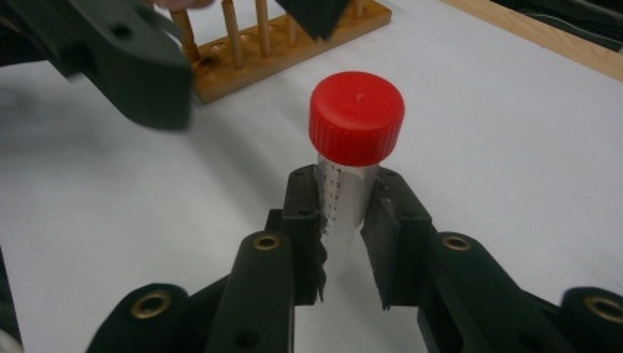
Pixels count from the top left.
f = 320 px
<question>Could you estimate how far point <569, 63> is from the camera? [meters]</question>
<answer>I'd estimate 0.325m.</answer>
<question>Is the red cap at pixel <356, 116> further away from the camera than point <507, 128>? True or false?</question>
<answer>False.</answer>
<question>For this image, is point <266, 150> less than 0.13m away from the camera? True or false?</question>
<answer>False.</answer>
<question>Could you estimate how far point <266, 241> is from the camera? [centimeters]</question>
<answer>I'd estimate 7.0cm.</answer>
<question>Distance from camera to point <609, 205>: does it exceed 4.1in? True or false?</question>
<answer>True.</answer>
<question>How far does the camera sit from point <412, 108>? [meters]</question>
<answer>Roughly 0.285m.</answer>
